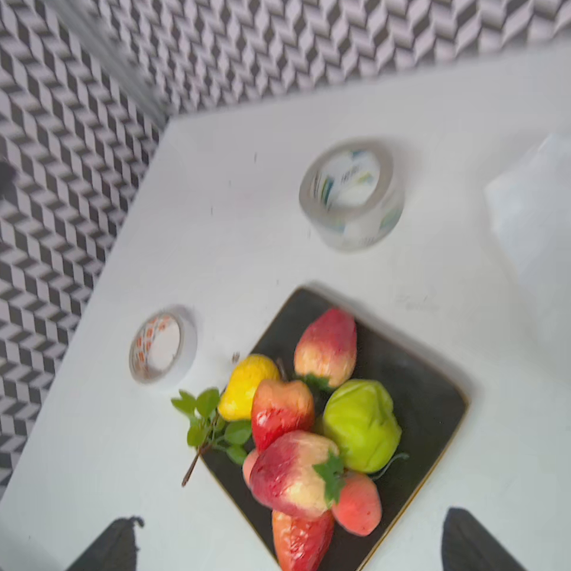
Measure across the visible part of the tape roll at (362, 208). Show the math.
True size ≈ 10.6 cm
Opposite edges: (326, 151), (383, 236)
Size in pixels = sqrt((383 - 326)^2 + (236 - 151)^2) = 102 px
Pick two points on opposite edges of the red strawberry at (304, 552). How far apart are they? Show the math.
True size ≈ 3.8 cm
Opposite edges: (275, 551), (324, 553)
Size in pixels = sqrt((324 - 275)^2 + (553 - 551)^2) = 49 px
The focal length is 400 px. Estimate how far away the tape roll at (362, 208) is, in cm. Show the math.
Distance = focal length * true size / size in pixels = 400 * 10.6 / 102 = 41.6 cm
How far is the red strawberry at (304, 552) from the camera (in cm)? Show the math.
Distance = focal length * true size / size in pixels = 400 * 3.8 / 49 = 31.0 cm
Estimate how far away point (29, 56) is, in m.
0.586
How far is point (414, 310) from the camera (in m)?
0.366
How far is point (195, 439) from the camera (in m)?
0.400
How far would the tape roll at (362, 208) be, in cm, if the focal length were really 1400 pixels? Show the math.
Distance = focal length * true size / size in pixels = 1400 * 10.6 / 102 = 145.5 cm
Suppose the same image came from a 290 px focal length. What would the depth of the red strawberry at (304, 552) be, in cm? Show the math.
Distance = focal length * true size / size in pixels = 290 * 3.8 / 49 = 22.5 cm
